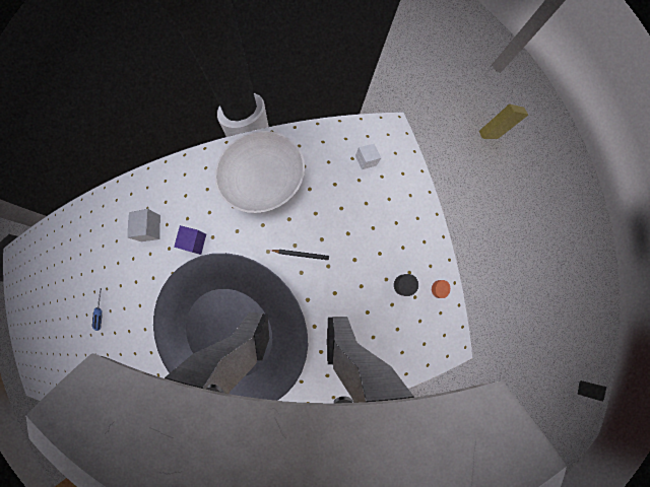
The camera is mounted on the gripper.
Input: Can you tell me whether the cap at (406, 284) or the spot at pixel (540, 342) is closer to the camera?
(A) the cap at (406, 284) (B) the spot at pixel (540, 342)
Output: A
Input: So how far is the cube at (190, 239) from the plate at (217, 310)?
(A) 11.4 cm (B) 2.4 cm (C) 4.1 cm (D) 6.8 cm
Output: A
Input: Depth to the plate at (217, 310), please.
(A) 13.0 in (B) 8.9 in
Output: A
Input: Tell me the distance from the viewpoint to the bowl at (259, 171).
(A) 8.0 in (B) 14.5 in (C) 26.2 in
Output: B
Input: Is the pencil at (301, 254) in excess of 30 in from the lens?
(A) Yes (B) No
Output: B
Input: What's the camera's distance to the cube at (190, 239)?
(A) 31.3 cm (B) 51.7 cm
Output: A
